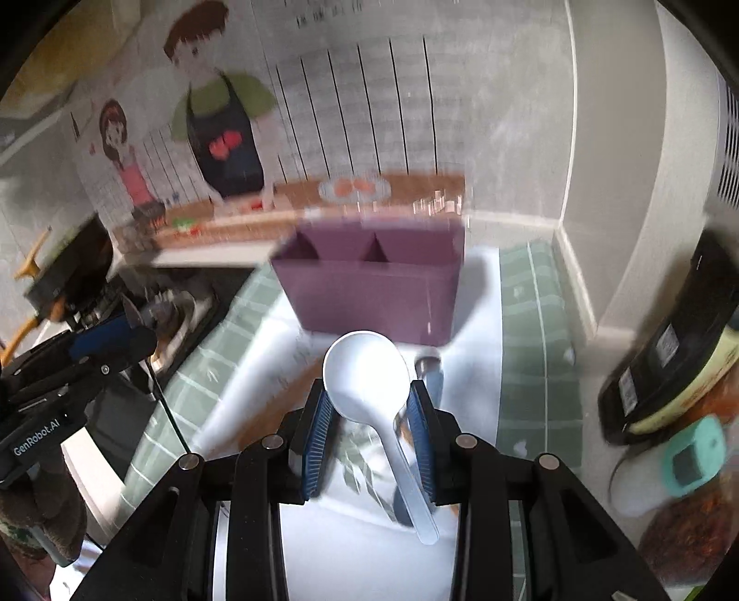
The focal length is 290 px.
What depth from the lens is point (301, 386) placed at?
290 mm

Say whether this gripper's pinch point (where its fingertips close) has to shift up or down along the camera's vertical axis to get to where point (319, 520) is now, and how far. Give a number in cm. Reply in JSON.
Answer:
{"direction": "down", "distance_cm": 13.9}

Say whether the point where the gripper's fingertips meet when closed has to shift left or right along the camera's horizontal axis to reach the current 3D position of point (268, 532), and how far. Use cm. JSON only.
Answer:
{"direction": "left", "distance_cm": 2.3}

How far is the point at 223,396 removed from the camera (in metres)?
0.296

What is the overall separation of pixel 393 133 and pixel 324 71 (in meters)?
0.131

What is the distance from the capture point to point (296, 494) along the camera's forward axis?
6.5 cm

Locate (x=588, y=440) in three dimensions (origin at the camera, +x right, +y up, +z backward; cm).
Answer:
(21.1, -12.1, -19.1)

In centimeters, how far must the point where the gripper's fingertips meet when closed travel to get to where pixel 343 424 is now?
14.7

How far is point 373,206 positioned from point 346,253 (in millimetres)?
132

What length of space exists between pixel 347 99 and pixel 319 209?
0.193 metres

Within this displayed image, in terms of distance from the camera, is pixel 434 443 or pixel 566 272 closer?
pixel 434 443

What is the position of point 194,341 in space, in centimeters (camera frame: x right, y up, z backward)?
(-25.6, -4.2, -36.4)

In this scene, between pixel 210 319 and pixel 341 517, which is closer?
pixel 341 517

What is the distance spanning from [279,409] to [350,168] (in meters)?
0.335

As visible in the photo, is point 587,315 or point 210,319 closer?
point 587,315

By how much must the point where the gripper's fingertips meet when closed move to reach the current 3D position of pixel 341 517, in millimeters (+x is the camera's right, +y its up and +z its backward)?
(-24, -134, -64)

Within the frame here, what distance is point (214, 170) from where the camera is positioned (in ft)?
1.429

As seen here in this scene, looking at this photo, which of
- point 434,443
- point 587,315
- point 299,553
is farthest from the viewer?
point 587,315

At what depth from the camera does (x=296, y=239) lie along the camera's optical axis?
310mm

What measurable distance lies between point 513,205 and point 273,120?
0.374m

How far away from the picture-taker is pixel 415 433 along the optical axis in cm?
9.5

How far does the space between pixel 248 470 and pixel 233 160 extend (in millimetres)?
512

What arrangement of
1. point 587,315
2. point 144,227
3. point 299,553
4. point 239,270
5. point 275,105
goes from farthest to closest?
point 144,227, point 239,270, point 275,105, point 587,315, point 299,553

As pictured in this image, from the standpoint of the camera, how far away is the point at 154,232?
2.062ft

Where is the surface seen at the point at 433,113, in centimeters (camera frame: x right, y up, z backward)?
(8.2, 25.0, -28.3)

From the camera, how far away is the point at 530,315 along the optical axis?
289mm

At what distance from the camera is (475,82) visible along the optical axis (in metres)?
0.236
